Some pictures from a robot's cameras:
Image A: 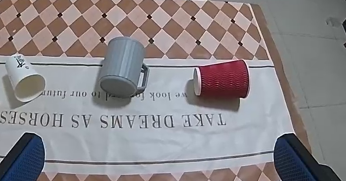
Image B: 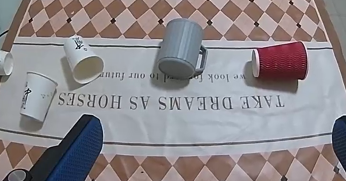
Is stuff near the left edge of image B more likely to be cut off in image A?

yes

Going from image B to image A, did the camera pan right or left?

right

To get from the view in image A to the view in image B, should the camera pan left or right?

left

